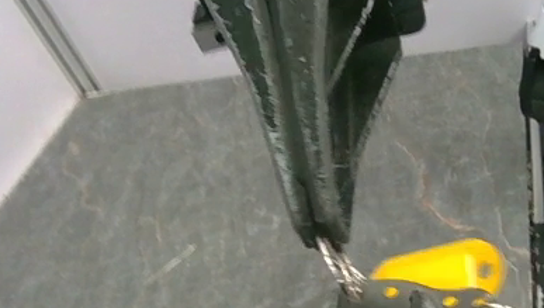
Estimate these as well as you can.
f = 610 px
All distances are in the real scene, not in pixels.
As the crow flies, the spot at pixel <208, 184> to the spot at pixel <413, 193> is 26.8 cm.
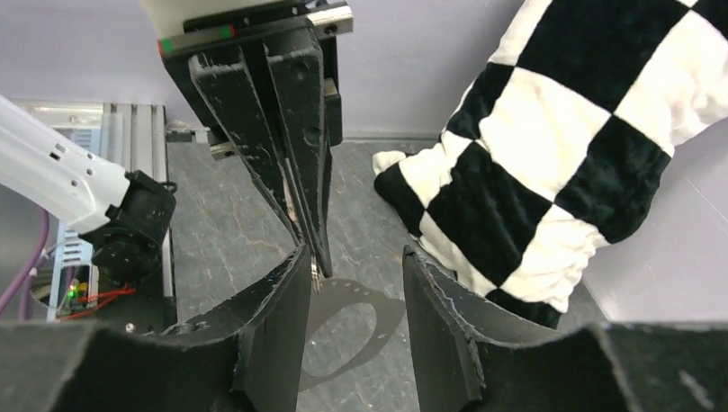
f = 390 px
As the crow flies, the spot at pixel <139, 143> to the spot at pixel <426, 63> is 54.0 cm.
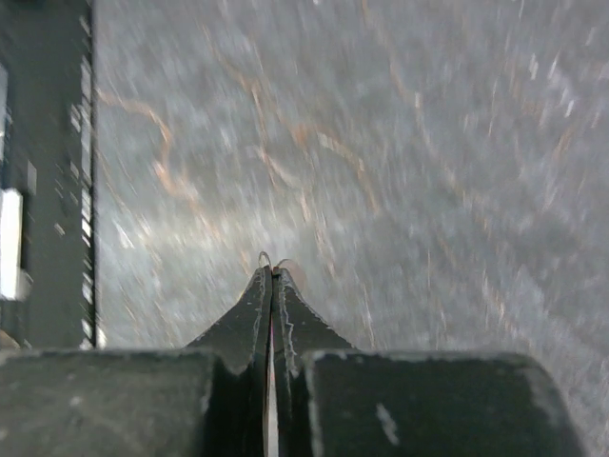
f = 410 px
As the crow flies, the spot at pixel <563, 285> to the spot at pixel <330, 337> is 20.1 cm.
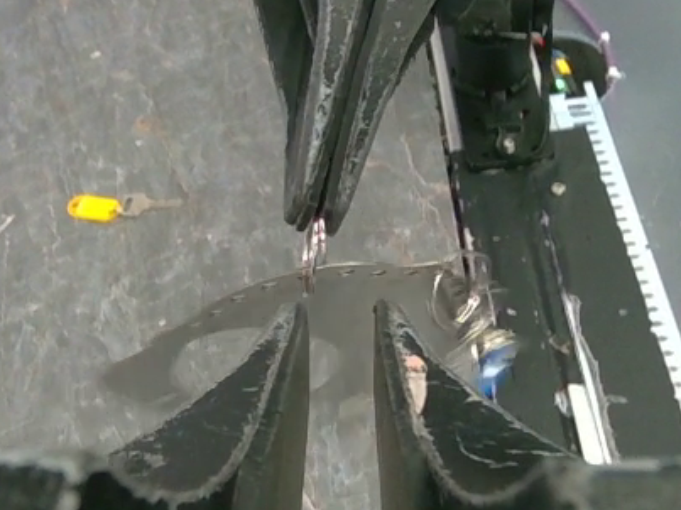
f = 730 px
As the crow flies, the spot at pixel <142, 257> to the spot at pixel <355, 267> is 17.1 cm.
